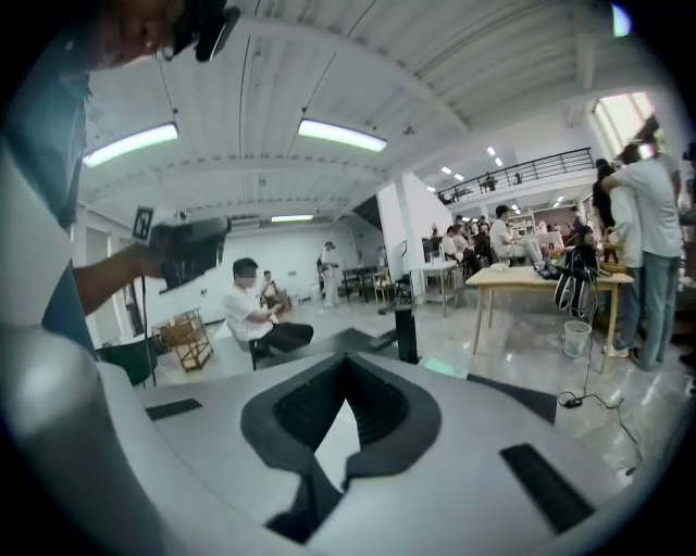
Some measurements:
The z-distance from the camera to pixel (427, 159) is 232 cm.
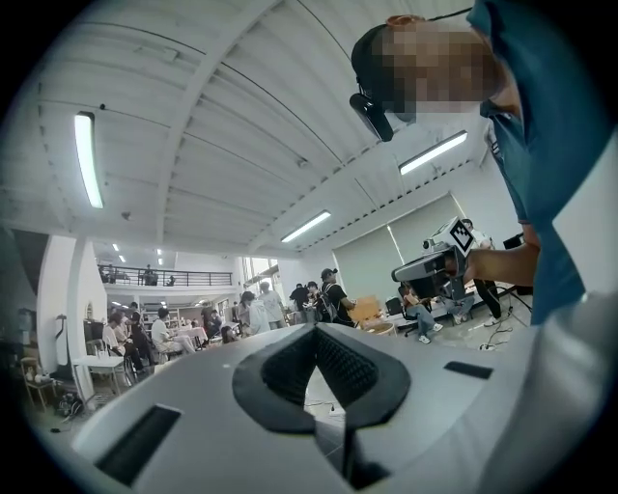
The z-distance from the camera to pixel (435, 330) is 169 cm.
